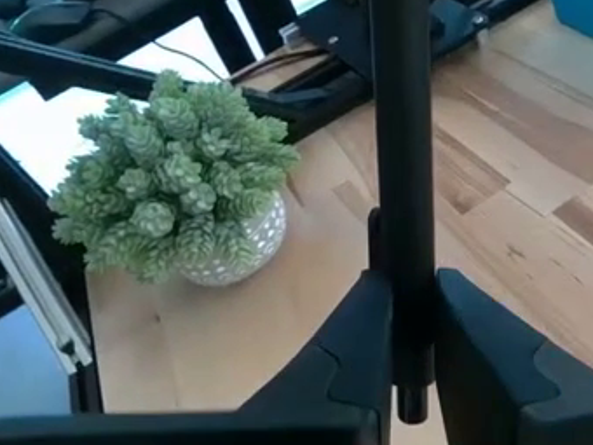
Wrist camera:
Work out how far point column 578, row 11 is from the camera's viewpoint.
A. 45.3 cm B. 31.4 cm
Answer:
A. 45.3 cm
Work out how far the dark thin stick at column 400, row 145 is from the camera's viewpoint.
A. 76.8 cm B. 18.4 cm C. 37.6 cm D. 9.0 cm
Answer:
D. 9.0 cm
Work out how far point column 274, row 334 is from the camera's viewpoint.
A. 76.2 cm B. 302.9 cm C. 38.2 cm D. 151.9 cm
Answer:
C. 38.2 cm
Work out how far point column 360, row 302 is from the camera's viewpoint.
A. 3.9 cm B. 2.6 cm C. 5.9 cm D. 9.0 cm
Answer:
D. 9.0 cm
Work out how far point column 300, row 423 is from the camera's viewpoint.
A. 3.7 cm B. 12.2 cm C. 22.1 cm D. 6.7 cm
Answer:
A. 3.7 cm
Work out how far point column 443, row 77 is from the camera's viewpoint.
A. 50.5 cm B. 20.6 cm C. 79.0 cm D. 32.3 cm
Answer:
A. 50.5 cm
